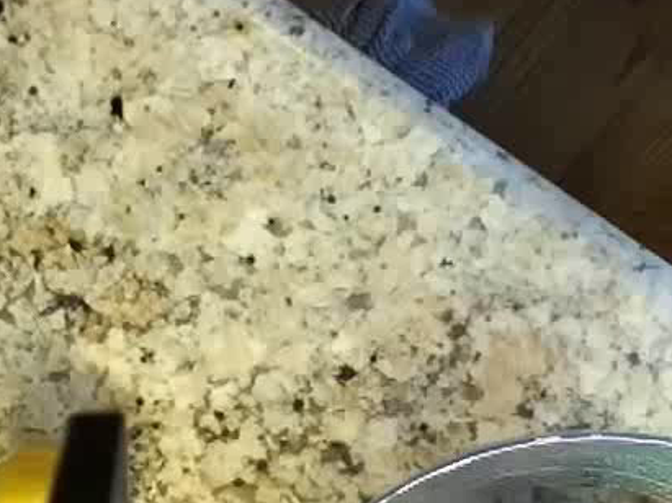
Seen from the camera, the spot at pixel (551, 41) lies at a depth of 1.515 m.
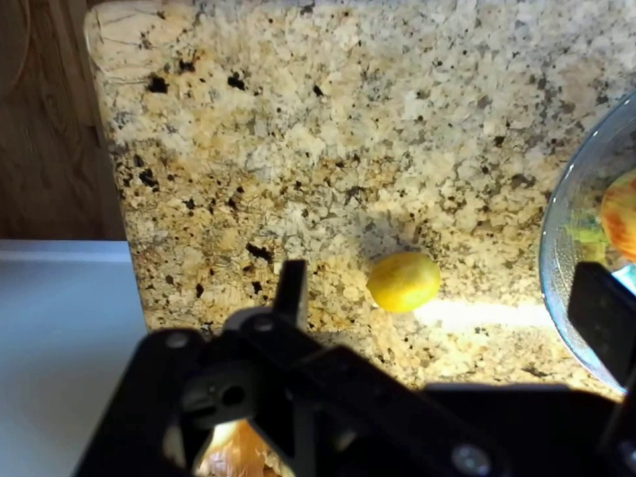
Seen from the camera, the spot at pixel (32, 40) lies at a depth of 1.504 m.
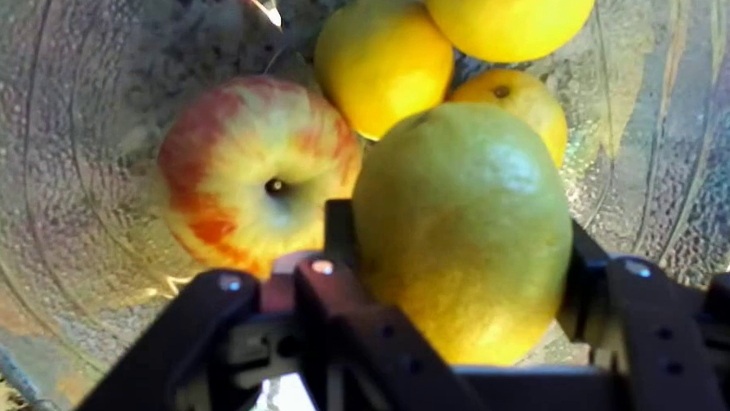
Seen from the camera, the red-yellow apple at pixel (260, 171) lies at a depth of 0.217 m.
